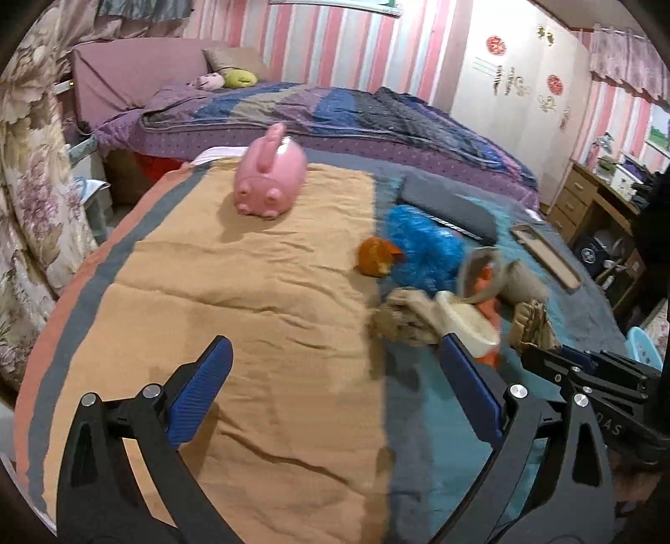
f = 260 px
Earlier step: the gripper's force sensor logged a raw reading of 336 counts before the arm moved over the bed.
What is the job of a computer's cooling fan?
It moves air through the computer to carry heat away from its components.

Report the depth value at the surface at (353, 455). Answer in inches. Leave out the unit.
4.4

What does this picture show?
A bedroom seen from behind a pair of black grippers, with a pig-shaped object and a cluster of assorted items on the nearer bed and another bed behind it.

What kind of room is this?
A bedroom

I'm trying to tell which is farther from the camera, the orange blanket at pixel (235, 301) or the surface at (407, 458).
orange blanket at pixel (235, 301)

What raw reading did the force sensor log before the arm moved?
336 counts

Depth to the larger bed at pixel (335, 112), please. Answer in inches. Leave out the unit.
32.4

Give me the depth of the surface at (222, 357). Answer in inches. Leave out the unit.
3.9

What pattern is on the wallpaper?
Vertical stripes

